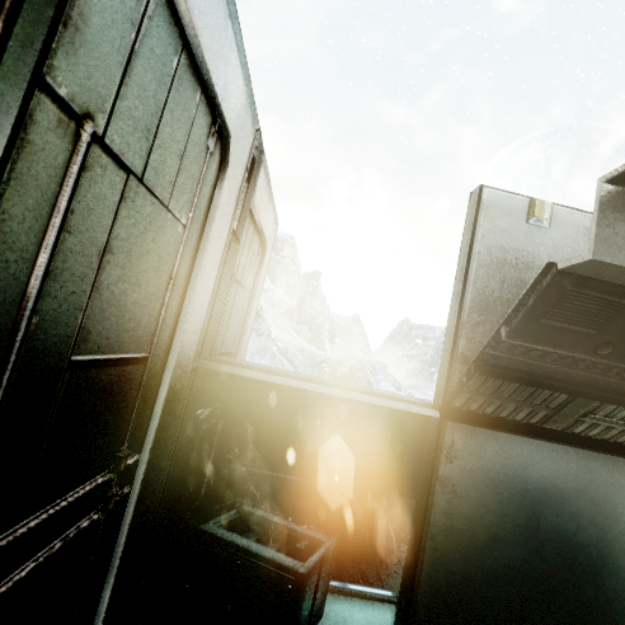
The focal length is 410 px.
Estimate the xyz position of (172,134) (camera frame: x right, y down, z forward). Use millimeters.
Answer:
(-429, -552, 1264)

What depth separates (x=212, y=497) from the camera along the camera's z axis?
151 inches

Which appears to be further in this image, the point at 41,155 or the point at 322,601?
the point at 322,601

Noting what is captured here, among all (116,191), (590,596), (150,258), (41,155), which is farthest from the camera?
(590,596)

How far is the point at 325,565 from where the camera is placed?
95.9 inches

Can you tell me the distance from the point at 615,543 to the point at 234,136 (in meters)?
2.84

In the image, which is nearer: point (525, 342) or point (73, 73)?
point (73, 73)

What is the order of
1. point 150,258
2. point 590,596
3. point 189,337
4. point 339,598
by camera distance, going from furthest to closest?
point 339,598, point 590,596, point 189,337, point 150,258

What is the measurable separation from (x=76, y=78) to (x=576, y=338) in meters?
1.76

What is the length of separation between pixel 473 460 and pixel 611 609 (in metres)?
1.04

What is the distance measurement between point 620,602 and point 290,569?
1740 millimetres

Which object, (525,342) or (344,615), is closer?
(525,342)

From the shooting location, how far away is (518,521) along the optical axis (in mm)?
2112

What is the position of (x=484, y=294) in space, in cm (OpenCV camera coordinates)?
(97, -11, 221)

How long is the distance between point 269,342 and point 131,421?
88.2 feet

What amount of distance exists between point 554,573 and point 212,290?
7.55 ft

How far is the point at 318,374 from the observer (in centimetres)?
3022

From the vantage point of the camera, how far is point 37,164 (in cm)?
76

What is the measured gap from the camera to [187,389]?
6.86 feet

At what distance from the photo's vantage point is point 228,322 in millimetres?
2840

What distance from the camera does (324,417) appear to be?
3314mm

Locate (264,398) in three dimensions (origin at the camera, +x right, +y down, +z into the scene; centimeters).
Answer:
(-36, 66, 326)

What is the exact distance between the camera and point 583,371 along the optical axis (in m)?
1.73
